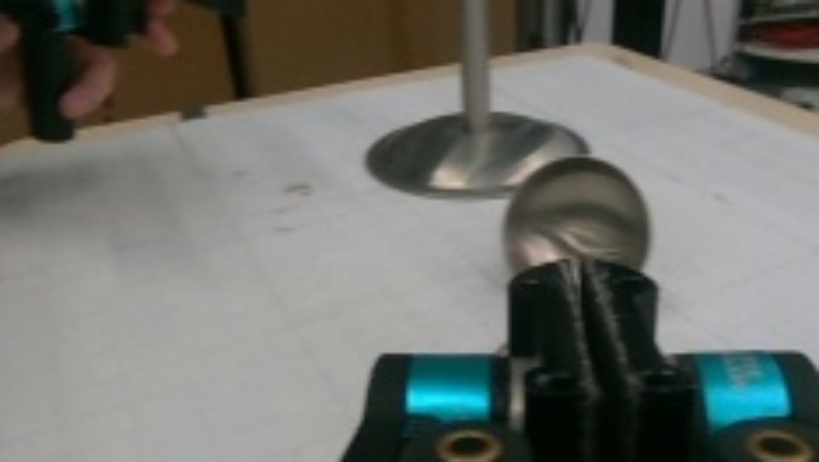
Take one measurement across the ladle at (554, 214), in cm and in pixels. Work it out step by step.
Physical size ≈ 6.1 cm
Edge pixels: (504, 216), (644, 212)
Size in the image = √((644 - 504)² + (216 - 212)²) = 140 px
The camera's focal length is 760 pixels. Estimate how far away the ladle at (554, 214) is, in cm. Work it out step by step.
Distance from the camera = focal length · physical size / size in the image = 760 · 6.1 / 140 = 33.1 cm
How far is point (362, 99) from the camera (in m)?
0.617
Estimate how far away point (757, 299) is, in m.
0.341
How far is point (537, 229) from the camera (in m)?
0.336
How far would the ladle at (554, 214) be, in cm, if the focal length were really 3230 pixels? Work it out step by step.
Distance from the camera = focal length · physical size / size in the image = 3230 · 6.1 / 140 = 140.7 cm
